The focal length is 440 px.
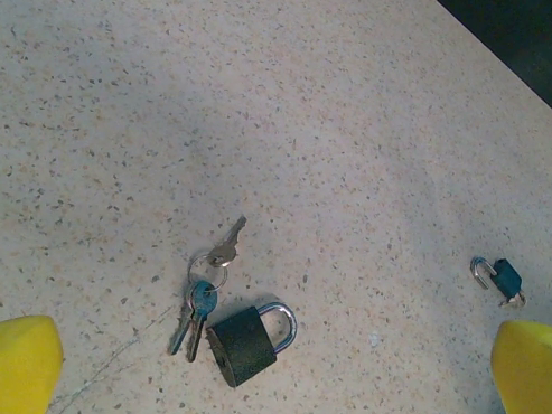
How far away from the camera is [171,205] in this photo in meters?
0.242

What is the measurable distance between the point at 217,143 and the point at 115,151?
0.064 m

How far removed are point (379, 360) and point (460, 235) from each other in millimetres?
153

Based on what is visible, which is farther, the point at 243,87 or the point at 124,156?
the point at 243,87

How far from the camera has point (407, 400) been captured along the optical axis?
290mm

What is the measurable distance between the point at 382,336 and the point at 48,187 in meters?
0.223

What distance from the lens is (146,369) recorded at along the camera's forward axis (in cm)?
20.9

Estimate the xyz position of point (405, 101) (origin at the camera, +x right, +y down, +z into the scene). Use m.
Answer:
(0.121, -0.099, 0.403)

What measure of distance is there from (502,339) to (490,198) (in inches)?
14.75

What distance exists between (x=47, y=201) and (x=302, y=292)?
0.152m

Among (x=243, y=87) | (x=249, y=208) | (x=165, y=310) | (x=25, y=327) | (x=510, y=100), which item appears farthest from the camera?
(x=510, y=100)

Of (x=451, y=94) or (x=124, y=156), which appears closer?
(x=124, y=156)

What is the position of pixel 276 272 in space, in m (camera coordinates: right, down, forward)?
(0.000, 0.039, 0.266)

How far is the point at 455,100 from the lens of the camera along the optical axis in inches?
17.88

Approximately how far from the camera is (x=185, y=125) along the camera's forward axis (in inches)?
10.35

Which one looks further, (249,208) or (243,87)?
(243,87)

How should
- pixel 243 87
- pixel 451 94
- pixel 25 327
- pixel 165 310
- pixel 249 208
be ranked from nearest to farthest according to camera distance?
pixel 25 327 < pixel 165 310 < pixel 249 208 < pixel 243 87 < pixel 451 94

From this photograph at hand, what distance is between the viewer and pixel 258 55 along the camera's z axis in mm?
316

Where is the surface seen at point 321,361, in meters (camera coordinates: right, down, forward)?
(0.027, 0.092, 0.264)

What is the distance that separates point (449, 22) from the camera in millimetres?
508

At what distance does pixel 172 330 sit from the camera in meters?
0.221

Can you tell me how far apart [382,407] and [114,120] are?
0.236 metres

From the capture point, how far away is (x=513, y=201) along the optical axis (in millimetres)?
451
